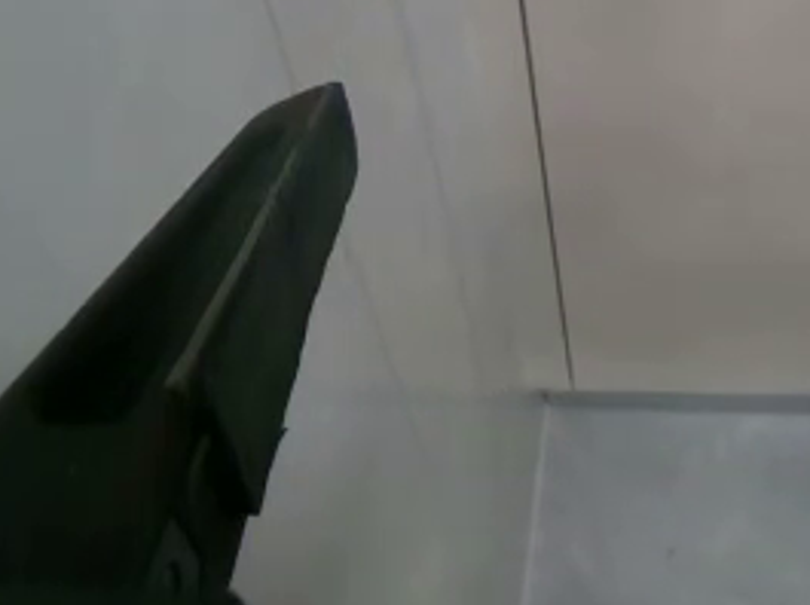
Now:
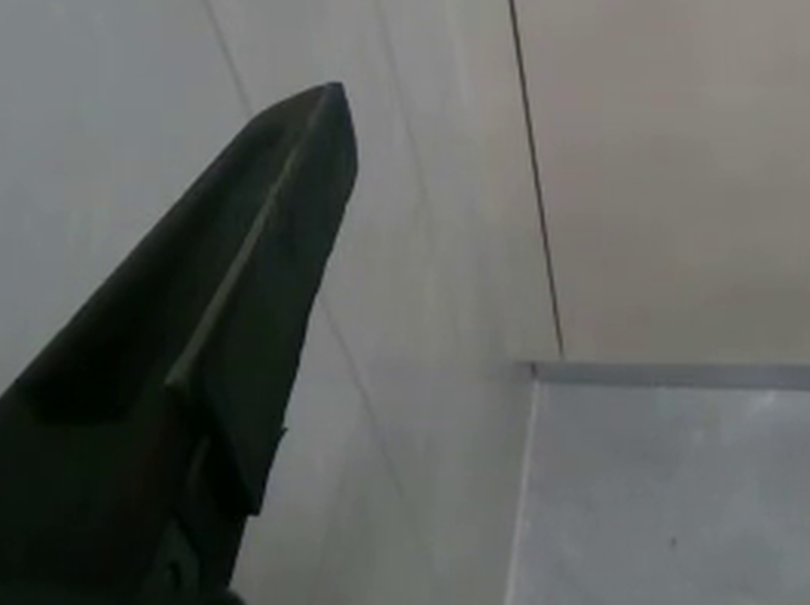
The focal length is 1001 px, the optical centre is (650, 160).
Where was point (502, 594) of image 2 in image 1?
[522, 601]
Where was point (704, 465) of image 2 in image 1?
[700, 485]
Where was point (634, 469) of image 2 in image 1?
[637, 488]
